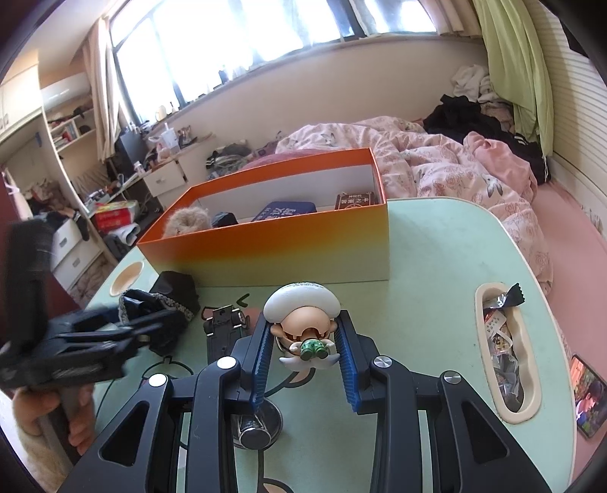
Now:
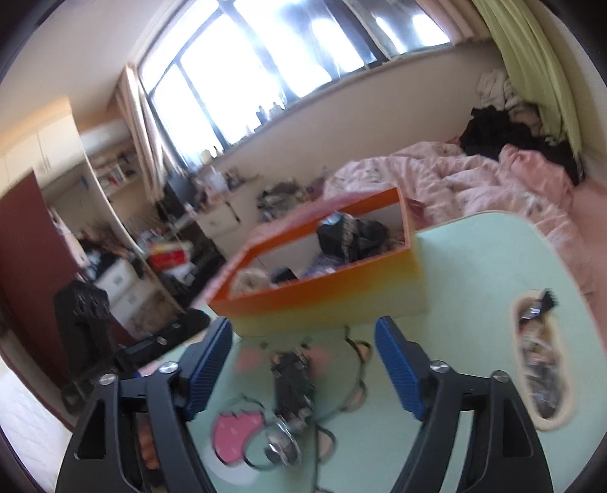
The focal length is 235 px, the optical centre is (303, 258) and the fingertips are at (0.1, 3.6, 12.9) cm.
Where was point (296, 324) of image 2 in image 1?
[236, 276]
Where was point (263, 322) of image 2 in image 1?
[199, 270]
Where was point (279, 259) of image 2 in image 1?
[223, 204]
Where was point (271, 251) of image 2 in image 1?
[214, 195]
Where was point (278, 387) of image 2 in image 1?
[211, 350]
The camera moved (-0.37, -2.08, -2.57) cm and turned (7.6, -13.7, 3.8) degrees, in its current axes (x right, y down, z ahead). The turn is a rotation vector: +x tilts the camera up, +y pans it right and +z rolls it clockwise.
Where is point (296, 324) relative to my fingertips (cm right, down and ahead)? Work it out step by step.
In image 1: (236, 276)
Lens distortion: small
Without the rotation = (236, 276) rotated by (-7.6, 13.7, -3.8) degrees = (296, 309)
Shift in y = 309 - 324 = -15 px
Pixels from centre = 309 - 258 = 51 px
Depth = (focal length * move down - pixels from centre * move ahead) / shift = (235 * (-2.08) - 51 * (-2.57)) / (-15) = (-488.8 - (-131.07)) / (-15) = -357.73 / (-15) = 23.8 cm
Right of the camera: about -0.7 cm
Down from the camera: about 6.9 cm
Offset = (right, down, depth) - fingertips = (-0.7, 6.9, 23.8) - (0.1, 3.6, 12.9) = (-0.8, 3.3, 10.9) cm
Is that point where the fingertips would close? no
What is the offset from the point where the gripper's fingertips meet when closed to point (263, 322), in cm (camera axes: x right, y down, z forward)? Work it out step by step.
In image 1: (199, 270)
Lens distortion: too large to triangulate
Estimated depth: about 24.6 cm
Right of the camera: about -4.3 cm
Down from the camera: about 7.0 cm
Offset = (right, down, depth) - fingertips = (-4.3, 7.0, 24.6) - (0.1, 3.6, 12.9) = (-4.4, 3.4, 11.7) cm
Is that point where the fingertips would close? no
